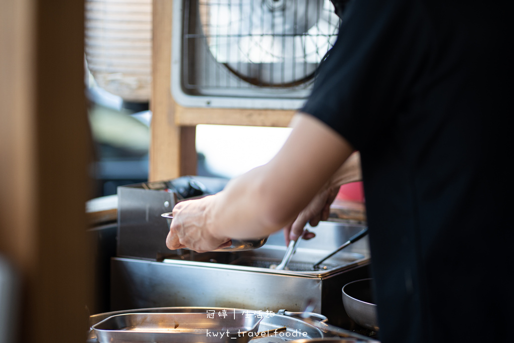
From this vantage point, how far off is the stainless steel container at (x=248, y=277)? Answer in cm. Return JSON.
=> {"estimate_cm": 149.7}
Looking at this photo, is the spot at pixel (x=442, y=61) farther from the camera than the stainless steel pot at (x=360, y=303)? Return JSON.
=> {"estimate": false}
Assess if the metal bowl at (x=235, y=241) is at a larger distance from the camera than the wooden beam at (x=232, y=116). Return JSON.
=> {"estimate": false}
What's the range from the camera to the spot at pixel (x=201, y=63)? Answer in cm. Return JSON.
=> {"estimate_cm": 191.0}
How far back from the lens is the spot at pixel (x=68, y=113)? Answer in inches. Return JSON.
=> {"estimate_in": 32.6}
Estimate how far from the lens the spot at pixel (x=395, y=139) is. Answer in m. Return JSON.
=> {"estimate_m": 0.976}
